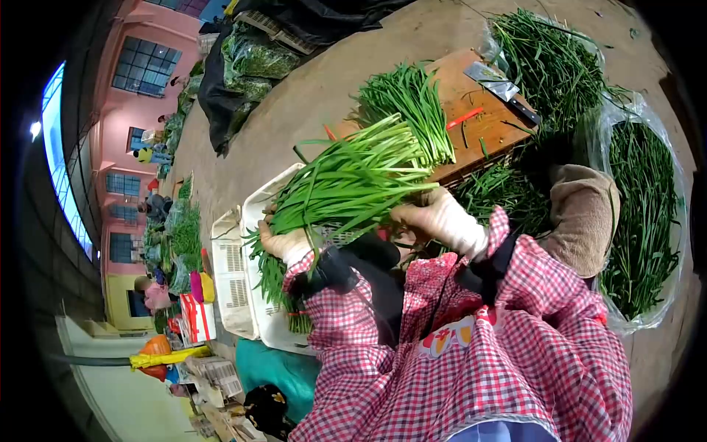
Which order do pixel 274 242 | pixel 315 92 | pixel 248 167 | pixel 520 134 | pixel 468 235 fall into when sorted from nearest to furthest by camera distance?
pixel 468 235
pixel 274 242
pixel 520 134
pixel 315 92
pixel 248 167

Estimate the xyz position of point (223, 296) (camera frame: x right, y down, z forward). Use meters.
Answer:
(-0.832, 0.434, 1.100)

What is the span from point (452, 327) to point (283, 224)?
30.6 centimetres

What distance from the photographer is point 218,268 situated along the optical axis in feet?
3.622

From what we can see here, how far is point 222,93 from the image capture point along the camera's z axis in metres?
1.259

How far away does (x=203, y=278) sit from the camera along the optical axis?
68.86 inches

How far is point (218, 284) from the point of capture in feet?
3.550

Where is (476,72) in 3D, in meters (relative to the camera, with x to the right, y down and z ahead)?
(0.324, -0.438, 0.489)

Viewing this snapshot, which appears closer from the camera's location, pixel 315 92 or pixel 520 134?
pixel 520 134

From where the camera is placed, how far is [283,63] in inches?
51.43

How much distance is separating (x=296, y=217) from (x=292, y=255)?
60 mm

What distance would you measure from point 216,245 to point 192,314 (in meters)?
1.160

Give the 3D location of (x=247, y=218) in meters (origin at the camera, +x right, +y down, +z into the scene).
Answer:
(-0.509, -0.020, 0.895)

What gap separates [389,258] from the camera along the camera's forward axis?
0.674m

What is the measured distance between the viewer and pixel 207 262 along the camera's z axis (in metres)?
1.871

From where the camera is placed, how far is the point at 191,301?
5.361 ft

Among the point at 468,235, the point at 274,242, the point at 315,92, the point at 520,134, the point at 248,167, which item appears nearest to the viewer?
the point at 468,235

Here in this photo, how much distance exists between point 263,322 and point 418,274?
28.09 inches

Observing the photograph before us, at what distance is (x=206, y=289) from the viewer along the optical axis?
70.25 inches

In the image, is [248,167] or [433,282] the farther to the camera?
[248,167]

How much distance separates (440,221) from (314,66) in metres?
1.499

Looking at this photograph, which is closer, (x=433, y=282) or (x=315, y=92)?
(x=433, y=282)

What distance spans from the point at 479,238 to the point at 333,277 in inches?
8.20
